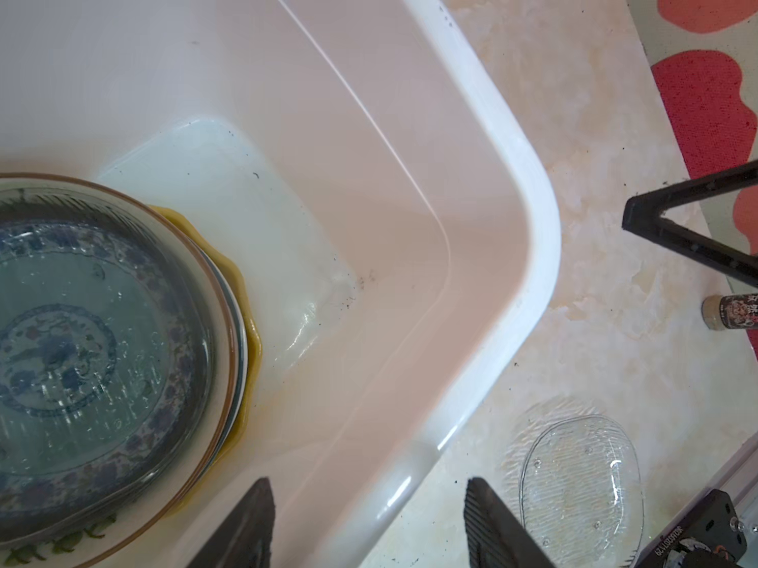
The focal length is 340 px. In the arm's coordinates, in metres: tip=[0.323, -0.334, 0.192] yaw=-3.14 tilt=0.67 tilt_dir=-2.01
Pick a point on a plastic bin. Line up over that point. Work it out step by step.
Plastic bin: at (353, 87)
Going straight down, the gripper lands at: (371, 490)
Gap right in the image ≈ 0.006 m, ignoring height (the point only appears left of the landing spot because of the viewpoint)
Gap up in the image ≈ 0.148 m
Image right, in the arm's axes = (cos(yaw), sin(yaw)) = (cos(-3.14), sin(-3.14)) = (-1.000, -0.002)
Image up, in the arm's axes = (-sin(yaw), cos(yaw)) = (0.002, -1.000)
Move = gap right × image right + gap up × image up = 0.006 × (-1.000, -0.002) + 0.148 × (0.002, -1.000) = (-0.006, -0.148) m
New position = tip + move = (0.323, -0.334) + (-0.006, -0.148) = (0.317, -0.482) m
Distance to move = √((-0.006)² + (-0.148)²) = 0.148 m
Lined up to begin with (within 0.02 m)? 0.148 ≥ 0.02, so no
